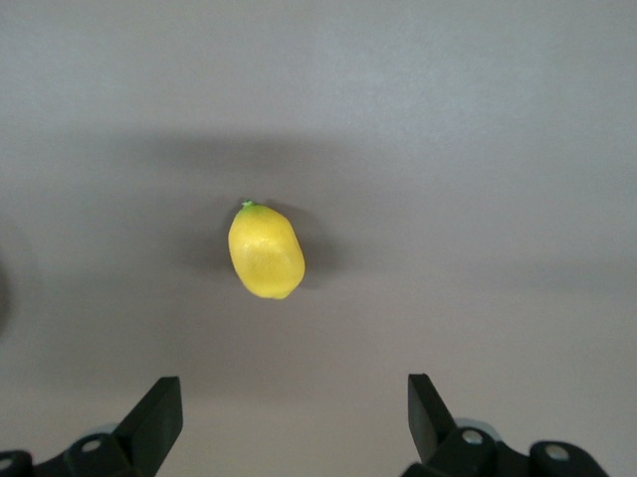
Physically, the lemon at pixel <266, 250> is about 10 cm in length.
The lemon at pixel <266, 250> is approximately 6 cm in width.
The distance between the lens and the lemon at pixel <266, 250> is 33 cm.
